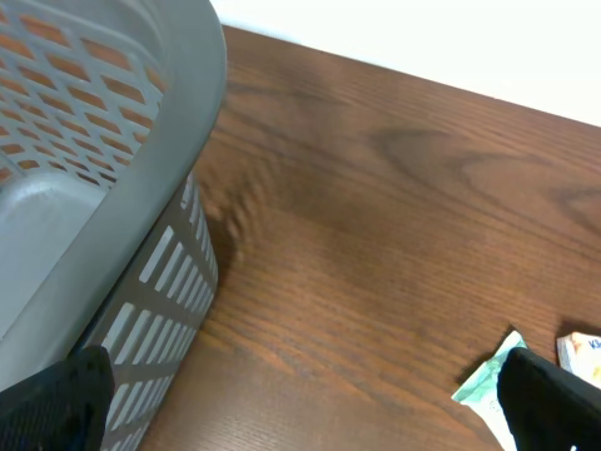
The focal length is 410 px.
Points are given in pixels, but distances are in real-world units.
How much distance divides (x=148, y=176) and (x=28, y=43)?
0.162m

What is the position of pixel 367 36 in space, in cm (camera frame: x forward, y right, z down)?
(44.0, 7.3, -20.4)

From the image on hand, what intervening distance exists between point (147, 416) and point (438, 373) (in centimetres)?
24.3

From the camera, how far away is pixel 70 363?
8.4 cm

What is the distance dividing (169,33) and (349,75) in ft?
1.163

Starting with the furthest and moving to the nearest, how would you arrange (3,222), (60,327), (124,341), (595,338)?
(3,222)
(595,338)
(124,341)
(60,327)

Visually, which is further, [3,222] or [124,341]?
[3,222]

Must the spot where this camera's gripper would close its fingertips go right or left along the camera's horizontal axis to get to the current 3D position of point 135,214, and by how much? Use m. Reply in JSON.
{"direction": "left", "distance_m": 0.051}

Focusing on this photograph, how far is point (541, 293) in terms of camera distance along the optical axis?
1.248 ft

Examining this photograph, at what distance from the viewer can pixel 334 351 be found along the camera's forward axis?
0.363m

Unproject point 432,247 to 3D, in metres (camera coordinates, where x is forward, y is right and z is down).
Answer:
(0.397, 0.129, 0.021)

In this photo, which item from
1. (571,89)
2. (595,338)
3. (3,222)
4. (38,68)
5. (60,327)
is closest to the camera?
(60,327)

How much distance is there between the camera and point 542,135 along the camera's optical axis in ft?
1.444

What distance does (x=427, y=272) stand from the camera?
38.8cm

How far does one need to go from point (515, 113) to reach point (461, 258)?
18.8cm

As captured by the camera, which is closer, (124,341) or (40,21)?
(124,341)

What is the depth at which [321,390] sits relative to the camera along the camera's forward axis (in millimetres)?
352

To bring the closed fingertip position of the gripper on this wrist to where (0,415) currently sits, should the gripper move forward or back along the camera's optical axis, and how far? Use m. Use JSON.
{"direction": "back", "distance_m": 0.030}

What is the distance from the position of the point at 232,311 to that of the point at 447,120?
30.6 centimetres

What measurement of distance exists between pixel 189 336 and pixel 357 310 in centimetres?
15.0

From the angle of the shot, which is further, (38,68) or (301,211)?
(301,211)

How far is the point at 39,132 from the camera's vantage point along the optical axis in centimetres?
32.2

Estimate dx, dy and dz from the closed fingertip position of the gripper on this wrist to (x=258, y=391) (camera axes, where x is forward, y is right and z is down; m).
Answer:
(0.257, -0.036, 0.110)

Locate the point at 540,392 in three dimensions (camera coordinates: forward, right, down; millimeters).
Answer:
(80, 48, 33)

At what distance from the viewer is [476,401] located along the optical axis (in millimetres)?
335

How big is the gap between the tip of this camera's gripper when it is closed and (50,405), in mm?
51

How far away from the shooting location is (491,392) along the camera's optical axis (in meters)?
0.334
